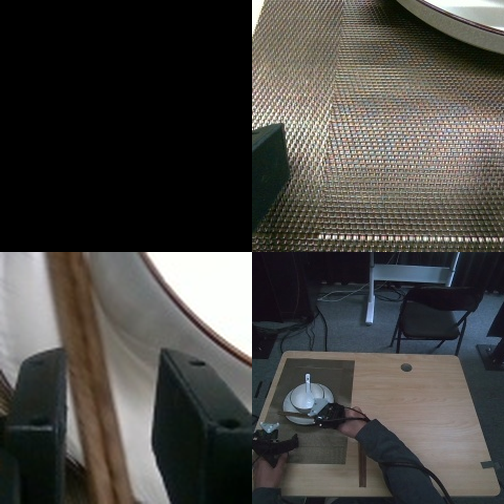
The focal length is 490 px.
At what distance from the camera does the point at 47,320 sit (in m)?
0.175

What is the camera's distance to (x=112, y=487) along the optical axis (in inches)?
4.86

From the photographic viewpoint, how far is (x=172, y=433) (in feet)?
0.304

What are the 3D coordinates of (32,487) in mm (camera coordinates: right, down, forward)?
(-15, 17, 75)

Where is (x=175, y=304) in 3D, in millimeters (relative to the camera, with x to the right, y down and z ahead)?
(12, -19, 126)

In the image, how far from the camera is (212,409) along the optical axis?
0.267 feet

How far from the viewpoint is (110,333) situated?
16.0 centimetres

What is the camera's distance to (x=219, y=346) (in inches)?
5.00

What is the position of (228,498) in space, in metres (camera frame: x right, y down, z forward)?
(0.016, 0.019, 0.080)

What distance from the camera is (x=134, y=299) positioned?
13.7 cm

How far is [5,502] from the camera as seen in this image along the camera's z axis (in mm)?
62

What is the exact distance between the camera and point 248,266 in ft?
0.601
